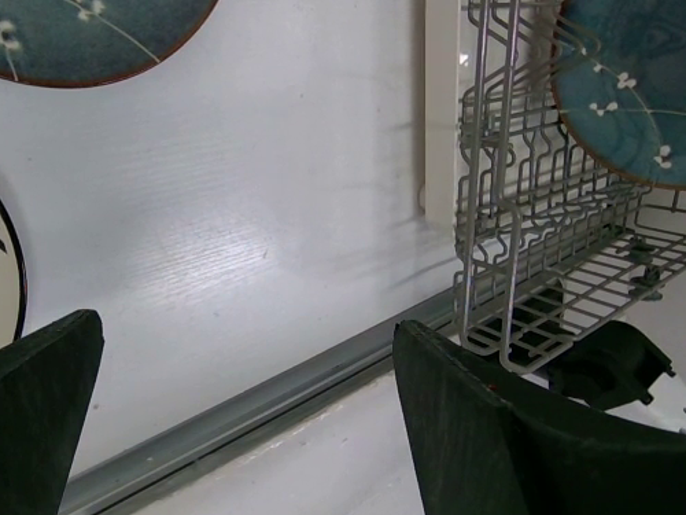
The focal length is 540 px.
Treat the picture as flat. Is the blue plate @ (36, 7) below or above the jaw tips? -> above
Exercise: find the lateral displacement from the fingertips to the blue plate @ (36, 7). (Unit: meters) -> 0.111 to the left
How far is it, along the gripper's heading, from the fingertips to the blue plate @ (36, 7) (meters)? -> 0.188
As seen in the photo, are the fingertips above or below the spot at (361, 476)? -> above
